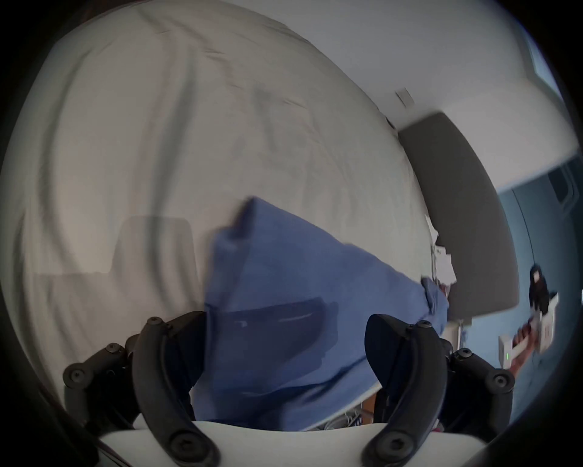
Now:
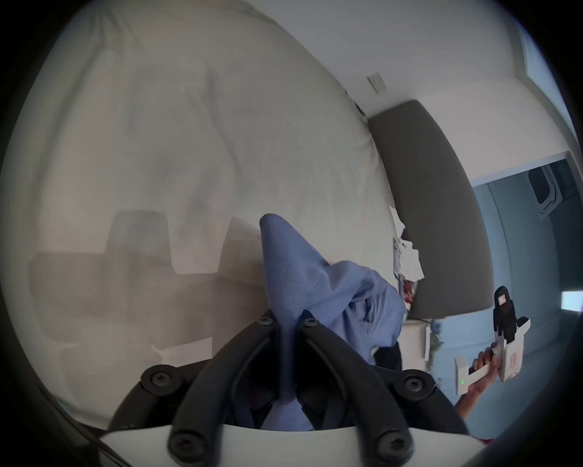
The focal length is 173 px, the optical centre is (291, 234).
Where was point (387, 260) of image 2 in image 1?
[427, 266]
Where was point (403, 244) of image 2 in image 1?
[437, 250]
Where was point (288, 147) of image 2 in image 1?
[366, 169]
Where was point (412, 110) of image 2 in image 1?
[438, 121]
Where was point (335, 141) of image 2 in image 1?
[386, 160]
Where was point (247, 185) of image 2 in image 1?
[356, 202]
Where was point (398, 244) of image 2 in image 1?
[433, 250]
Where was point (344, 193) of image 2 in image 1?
[399, 207]
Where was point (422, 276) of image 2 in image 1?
[454, 280]
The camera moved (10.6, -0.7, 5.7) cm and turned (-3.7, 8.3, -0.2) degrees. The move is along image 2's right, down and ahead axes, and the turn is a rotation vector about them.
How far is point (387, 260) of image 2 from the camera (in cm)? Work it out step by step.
Same point in image 1: (427, 266)
Lens distortion: too large to triangulate
Depth ≈ 54.0 cm
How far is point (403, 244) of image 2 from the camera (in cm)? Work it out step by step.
Same point in image 1: (437, 250)
Lens distortion: too large to triangulate
Depth ≈ 76.4 cm
